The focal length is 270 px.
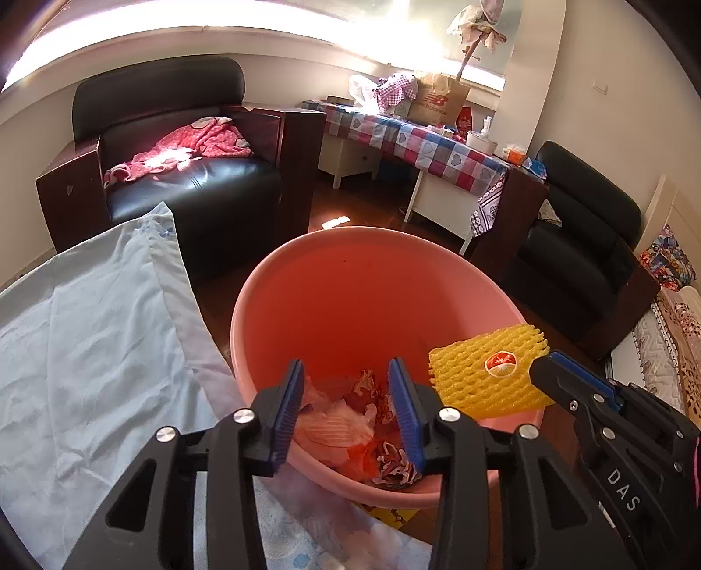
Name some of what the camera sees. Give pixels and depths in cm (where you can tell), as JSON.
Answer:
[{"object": "pink basin", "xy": [333, 298], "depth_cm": 25.5}, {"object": "light blue sheet", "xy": [97, 351]}]

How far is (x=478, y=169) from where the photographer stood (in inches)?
39.72

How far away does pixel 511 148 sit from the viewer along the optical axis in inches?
45.80

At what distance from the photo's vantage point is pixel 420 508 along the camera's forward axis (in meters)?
0.093

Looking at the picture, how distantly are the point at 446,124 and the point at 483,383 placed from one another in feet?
5.535

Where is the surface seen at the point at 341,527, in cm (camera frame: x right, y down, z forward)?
(-0.4, 12.0, 10.4)

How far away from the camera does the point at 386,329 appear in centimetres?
29.7

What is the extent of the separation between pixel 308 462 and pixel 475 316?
0.206m

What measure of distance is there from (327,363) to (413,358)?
101 millimetres

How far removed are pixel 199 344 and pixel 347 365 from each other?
193mm

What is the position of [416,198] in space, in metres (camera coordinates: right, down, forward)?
(0.364, -0.526, 1.334)

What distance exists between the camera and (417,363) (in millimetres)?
307

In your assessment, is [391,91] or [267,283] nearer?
[267,283]

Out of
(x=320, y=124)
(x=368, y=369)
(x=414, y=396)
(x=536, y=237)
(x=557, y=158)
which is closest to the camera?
(x=414, y=396)

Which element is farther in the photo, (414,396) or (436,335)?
(436,335)

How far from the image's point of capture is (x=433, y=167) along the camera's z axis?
113.9 centimetres

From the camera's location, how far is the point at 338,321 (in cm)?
27.3

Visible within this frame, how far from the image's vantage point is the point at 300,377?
0.111 meters
